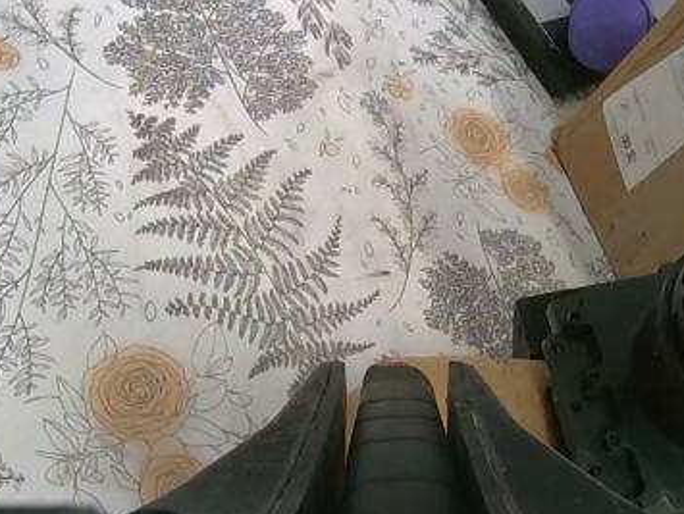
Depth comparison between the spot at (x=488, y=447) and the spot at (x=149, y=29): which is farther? The spot at (x=149, y=29).
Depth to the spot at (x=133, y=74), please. Approximately 0.379 m.
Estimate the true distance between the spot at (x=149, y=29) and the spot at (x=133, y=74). Approximately 0.031 m.
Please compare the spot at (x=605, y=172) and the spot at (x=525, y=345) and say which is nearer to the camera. The spot at (x=525, y=345).
